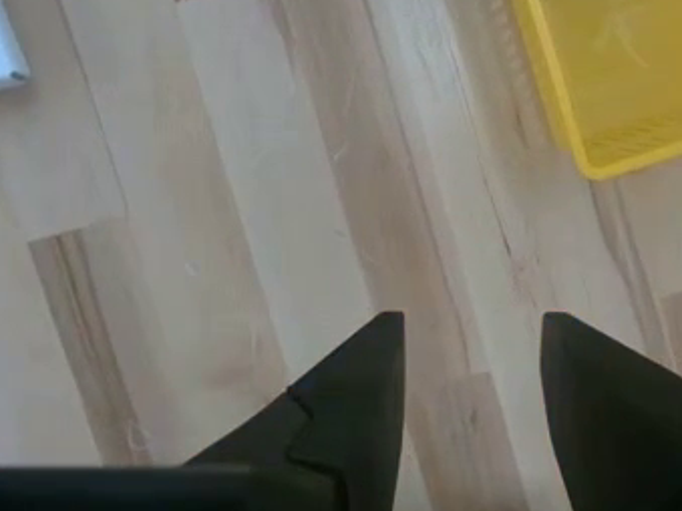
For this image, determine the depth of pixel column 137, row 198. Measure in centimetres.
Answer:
28.9 cm
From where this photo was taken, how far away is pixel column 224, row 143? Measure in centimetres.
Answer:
28.7 cm
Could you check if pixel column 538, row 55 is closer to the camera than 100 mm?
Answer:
No
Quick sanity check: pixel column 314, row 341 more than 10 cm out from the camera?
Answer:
Yes
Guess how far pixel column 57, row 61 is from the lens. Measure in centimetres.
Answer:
28.3 cm
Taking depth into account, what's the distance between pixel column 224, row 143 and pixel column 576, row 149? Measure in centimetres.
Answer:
14.8 cm
